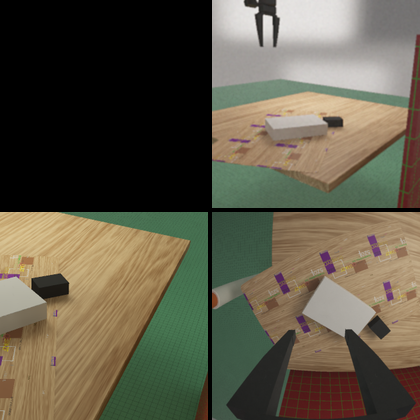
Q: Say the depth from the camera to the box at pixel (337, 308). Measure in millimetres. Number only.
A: 454
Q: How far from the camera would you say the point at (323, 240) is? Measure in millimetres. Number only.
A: 410
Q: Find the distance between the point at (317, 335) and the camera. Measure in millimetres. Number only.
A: 551
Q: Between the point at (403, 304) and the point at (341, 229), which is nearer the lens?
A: point at (341, 229)
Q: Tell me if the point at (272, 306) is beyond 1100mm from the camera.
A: No.
